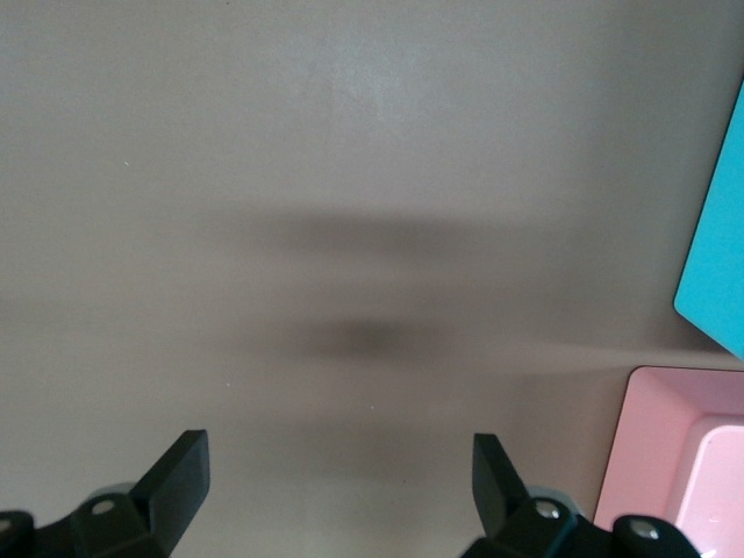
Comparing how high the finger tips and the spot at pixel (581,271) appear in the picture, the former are lower.
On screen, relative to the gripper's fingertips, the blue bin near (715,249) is higher.
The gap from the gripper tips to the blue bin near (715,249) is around 12 in.
